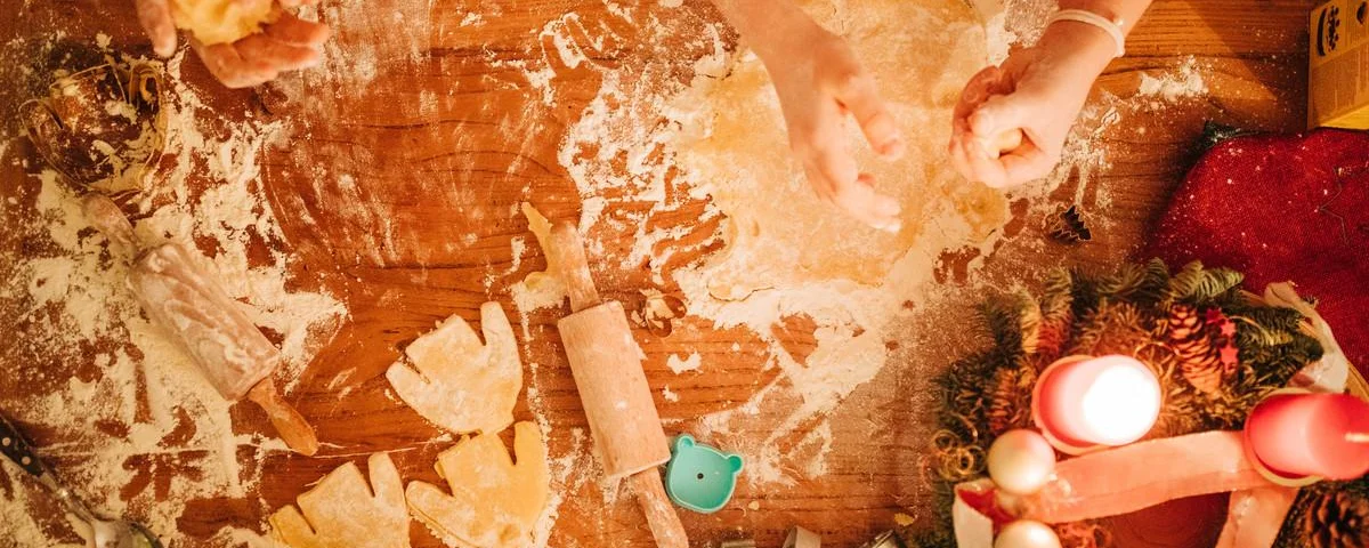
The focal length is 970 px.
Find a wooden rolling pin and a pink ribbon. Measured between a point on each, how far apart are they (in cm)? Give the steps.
Wooden rolling pin: at (203, 322), depth ≈ 91.2 cm
Pink ribbon: at (1143, 475), depth ≈ 75.7 cm
Gap across the image ≈ 81.9 cm
Depth gap = 91.2 - 75.7 = 15.5 cm
Distance = √(gap across the image² + depth gap²) = √(81.9² + 15.5²) = 83.4 cm
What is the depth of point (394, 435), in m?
0.967
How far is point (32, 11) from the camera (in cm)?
98.2
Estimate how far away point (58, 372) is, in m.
0.964
